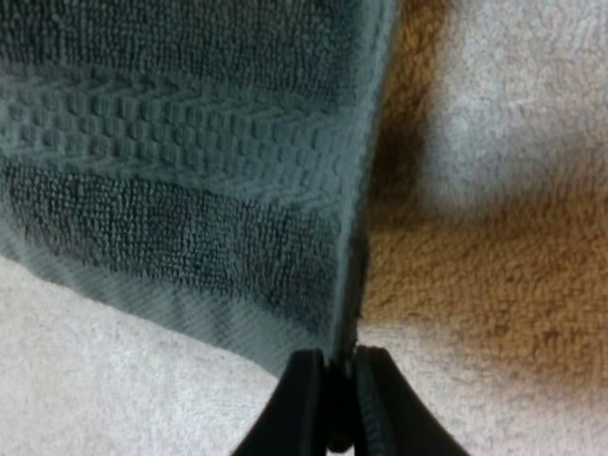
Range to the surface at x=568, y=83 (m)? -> 0.148 m
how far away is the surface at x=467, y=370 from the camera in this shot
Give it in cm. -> 18.0 cm
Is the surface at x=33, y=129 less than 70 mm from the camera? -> no
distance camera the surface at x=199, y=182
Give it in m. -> 0.151 m
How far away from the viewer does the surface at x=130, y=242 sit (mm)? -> 158 mm
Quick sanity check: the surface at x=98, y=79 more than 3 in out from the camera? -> yes
